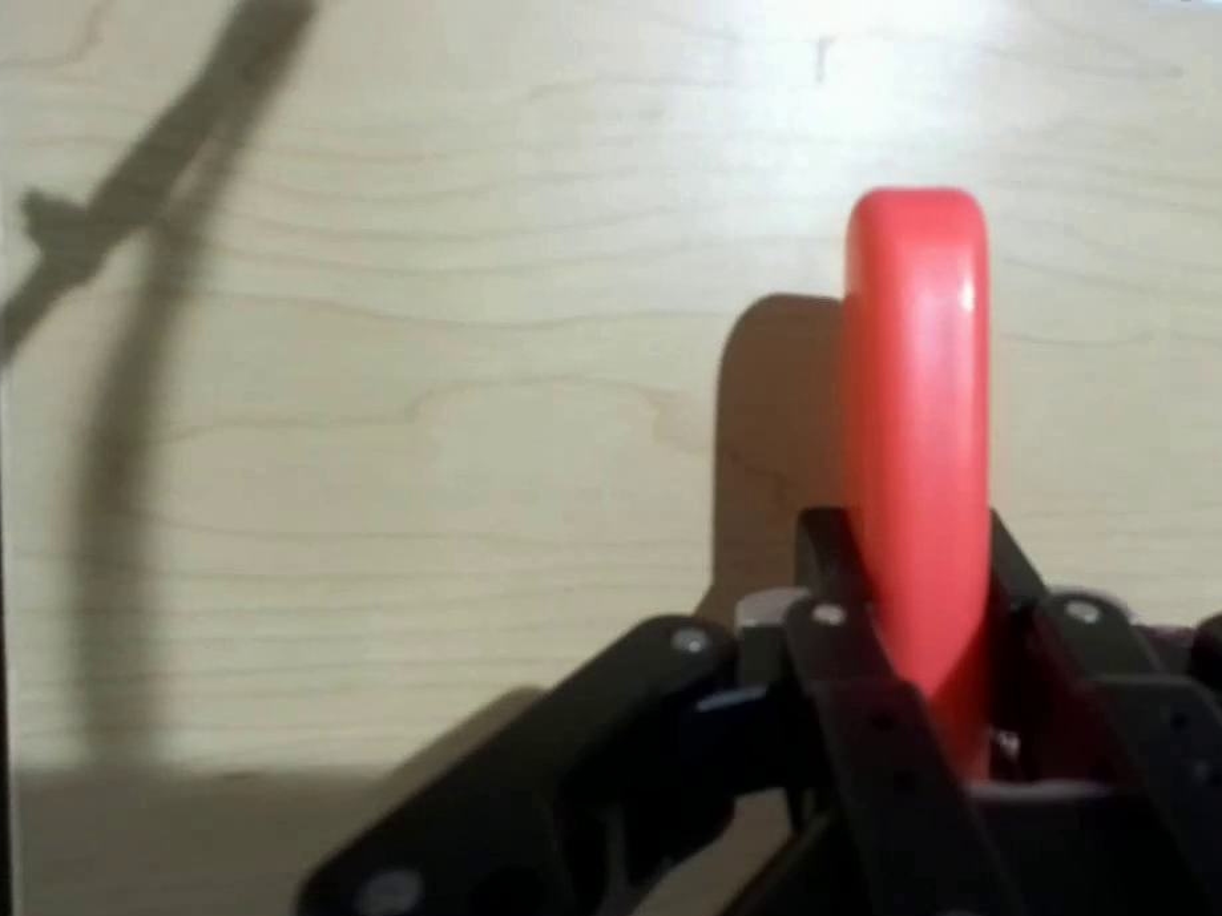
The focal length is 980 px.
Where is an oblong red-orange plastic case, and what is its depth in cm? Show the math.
Location: (915, 307)
Edge pixels: (848, 483), (987, 482)
Size in the image = √((987 - 848)² + (483 - 482)²) = 139 px
Actual size ≈ 2.0 cm
Depth = focal length · actual size / size in the image = 980 · 2.0 / 139 = 14.1 cm
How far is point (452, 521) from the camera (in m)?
0.184
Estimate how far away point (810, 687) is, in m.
0.106
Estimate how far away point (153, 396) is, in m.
0.172
